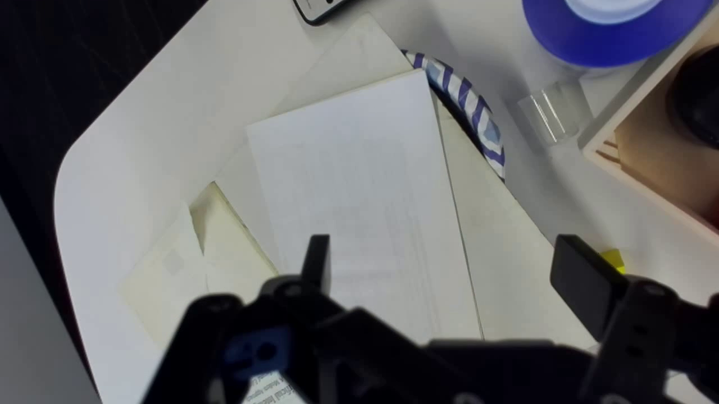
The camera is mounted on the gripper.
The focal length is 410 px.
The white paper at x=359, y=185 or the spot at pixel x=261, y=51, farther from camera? The spot at pixel x=261, y=51
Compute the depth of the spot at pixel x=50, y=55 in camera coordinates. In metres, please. 1.702 m
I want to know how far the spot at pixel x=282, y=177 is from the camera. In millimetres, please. 294 mm
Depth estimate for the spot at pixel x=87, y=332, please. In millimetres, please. 531 mm
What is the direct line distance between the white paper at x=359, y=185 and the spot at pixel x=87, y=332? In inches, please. 18.6 in
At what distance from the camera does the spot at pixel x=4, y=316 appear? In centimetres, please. 163.8 cm
